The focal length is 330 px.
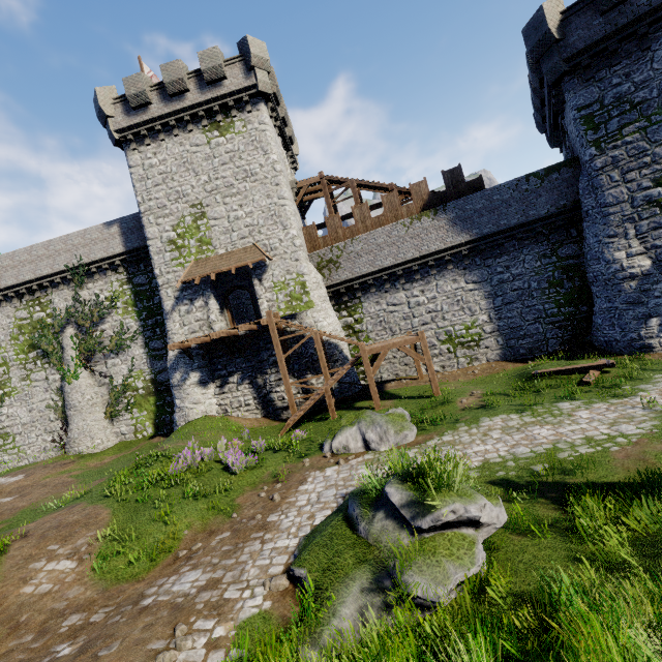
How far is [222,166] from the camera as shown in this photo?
69.8 ft

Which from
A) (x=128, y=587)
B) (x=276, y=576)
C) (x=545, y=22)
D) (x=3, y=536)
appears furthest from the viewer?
(x=545, y=22)

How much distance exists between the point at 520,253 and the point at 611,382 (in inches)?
378

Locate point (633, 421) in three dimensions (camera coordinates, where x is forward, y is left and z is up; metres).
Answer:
(9.20, -8.41, -2.51)

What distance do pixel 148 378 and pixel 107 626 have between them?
69.3 feet

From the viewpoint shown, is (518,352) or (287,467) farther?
(518,352)

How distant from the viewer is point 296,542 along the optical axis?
24.9 ft

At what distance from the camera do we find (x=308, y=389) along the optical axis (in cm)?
2008

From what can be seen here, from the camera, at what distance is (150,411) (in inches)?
976

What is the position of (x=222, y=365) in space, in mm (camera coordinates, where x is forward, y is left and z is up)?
(21734, 7098, -2275)

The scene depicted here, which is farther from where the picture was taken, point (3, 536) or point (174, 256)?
point (174, 256)

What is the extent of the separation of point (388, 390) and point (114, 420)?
20809mm

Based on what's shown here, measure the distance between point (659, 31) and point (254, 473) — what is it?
982 inches

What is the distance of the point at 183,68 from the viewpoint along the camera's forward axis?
20.7 meters

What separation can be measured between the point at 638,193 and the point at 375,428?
16.2 meters

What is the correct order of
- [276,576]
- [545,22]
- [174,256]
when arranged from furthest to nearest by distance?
[174,256], [545,22], [276,576]

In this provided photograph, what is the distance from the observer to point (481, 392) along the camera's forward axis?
51.7ft

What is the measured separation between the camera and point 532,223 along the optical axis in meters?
18.6

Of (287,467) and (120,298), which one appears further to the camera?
(120,298)

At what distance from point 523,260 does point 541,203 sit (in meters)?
3.12

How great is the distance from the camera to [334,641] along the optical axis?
454cm

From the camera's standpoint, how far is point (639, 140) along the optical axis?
49.1 ft

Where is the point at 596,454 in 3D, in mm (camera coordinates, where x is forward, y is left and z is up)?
(8023, -6431, -2996)
